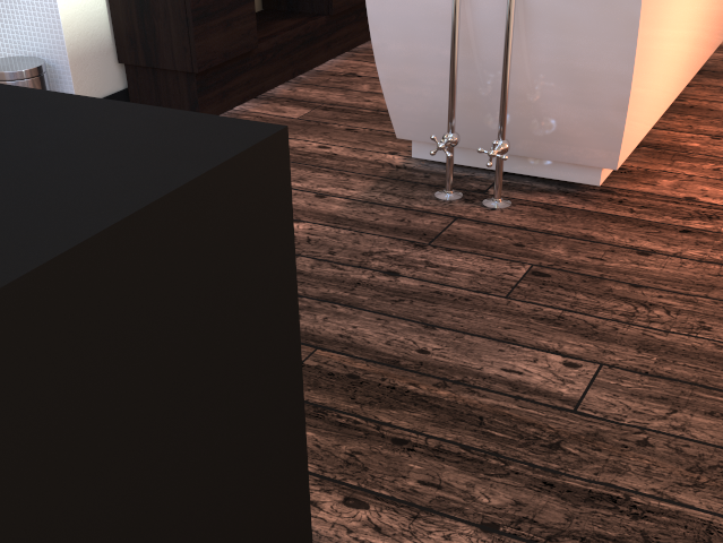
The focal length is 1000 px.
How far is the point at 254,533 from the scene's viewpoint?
1.46 meters

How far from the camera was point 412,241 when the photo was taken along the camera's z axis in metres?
2.82

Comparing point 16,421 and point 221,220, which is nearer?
point 16,421

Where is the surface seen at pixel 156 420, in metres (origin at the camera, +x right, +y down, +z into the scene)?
(-0.24, 0.17, 1.15)

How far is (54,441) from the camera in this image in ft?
3.27

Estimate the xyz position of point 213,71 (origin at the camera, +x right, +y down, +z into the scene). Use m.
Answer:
(-0.56, -0.75, 3.79)

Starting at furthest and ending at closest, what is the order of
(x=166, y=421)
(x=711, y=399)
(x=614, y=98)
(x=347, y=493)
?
(x=614, y=98)
(x=711, y=399)
(x=347, y=493)
(x=166, y=421)

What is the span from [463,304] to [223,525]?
4.04 ft

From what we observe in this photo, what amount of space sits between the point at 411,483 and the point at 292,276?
65 cm

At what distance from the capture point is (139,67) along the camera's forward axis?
3.80 metres

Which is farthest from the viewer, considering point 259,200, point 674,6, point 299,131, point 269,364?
point 299,131

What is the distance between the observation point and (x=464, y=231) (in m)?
2.88

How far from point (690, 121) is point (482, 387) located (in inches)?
79.2

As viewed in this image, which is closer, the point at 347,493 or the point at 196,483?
the point at 196,483

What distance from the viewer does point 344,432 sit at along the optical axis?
6.60 feet

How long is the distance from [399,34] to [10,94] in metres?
1.78

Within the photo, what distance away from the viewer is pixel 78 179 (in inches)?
43.9

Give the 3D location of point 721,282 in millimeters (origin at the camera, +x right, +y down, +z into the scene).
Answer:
(917, 29, 2577)

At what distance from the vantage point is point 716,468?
1894 mm

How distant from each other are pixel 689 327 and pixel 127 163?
1.62 m

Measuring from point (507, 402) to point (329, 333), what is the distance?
48 centimetres

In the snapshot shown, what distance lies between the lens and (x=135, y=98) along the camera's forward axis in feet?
12.7

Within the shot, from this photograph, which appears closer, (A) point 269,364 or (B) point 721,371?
(A) point 269,364
